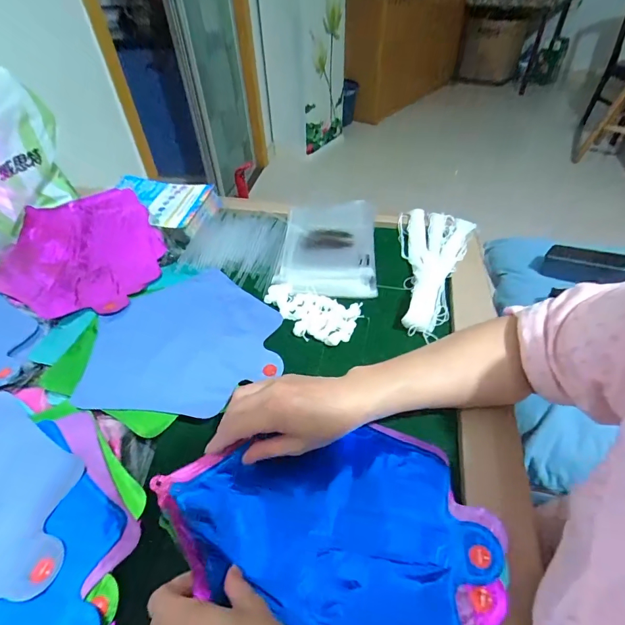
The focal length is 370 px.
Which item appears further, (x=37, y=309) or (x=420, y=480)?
(x=37, y=309)

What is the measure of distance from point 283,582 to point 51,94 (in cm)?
179.9

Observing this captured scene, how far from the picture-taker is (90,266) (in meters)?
0.567

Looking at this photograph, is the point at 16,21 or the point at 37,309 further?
the point at 16,21

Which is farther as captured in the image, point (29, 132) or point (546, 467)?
point (29, 132)

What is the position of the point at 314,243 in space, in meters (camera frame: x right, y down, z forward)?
(0.003, -0.114, 0.614)

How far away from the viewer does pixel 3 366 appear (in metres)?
0.443

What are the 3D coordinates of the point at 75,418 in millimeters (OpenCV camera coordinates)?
(-245, 109, 387)

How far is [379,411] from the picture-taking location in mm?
337

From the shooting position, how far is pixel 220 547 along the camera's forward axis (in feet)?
1.019

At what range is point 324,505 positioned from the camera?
0.334m

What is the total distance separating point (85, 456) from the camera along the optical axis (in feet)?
1.158

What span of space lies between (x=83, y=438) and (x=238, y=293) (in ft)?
0.779

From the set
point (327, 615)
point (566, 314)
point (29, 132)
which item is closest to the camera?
point (327, 615)

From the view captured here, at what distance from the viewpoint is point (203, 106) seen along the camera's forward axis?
2225 millimetres

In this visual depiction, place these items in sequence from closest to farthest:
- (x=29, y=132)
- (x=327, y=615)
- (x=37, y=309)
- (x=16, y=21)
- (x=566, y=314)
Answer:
(x=327, y=615)
(x=566, y=314)
(x=37, y=309)
(x=29, y=132)
(x=16, y=21)

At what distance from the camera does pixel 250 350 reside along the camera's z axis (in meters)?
0.434

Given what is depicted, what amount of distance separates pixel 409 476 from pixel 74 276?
53.1 centimetres

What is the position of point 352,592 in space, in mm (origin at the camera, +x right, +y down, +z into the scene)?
(31, 216, 289)

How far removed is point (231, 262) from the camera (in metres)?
0.588

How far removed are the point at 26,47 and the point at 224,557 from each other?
5.562 feet

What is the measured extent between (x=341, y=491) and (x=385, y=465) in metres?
0.049

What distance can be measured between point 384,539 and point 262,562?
10.3 cm
